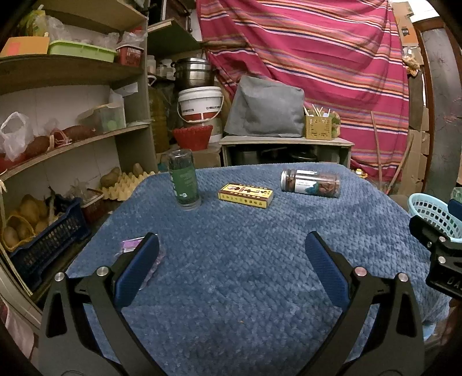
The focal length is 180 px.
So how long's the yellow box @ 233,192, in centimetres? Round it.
about 13 cm
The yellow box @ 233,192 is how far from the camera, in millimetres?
about 409 mm
